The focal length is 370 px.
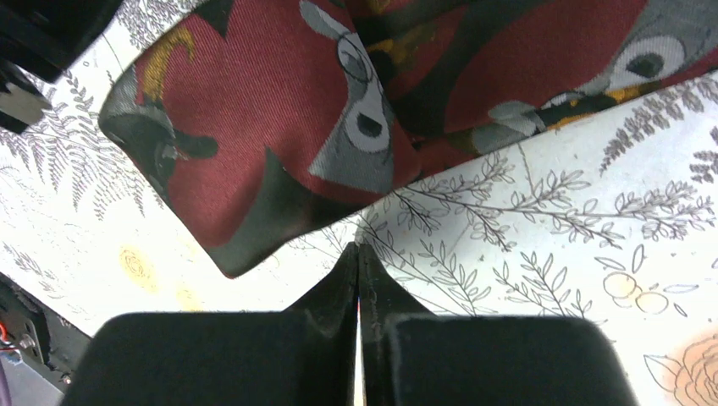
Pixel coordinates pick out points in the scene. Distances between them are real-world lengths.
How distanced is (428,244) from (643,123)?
75mm

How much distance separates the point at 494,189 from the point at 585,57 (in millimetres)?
46

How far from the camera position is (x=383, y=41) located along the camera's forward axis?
0.107m

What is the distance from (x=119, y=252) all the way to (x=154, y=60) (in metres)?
0.192

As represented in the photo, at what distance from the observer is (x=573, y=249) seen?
0.119m

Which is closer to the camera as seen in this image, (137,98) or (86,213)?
(137,98)

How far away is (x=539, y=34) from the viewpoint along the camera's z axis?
9.0cm

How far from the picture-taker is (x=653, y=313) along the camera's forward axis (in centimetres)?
11.6

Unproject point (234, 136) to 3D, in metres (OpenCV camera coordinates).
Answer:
(-0.031, -0.017, 0.088)

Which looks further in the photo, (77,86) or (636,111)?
(77,86)

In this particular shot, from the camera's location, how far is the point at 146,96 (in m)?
0.088

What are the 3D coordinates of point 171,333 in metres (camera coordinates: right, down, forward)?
(-0.017, 0.011, 0.033)

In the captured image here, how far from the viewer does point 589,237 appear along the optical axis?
0.378 feet

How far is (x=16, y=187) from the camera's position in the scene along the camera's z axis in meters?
0.254

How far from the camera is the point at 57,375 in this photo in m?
0.353

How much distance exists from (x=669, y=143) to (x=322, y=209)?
0.312 ft

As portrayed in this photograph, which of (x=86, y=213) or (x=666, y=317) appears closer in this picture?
(x=666, y=317)
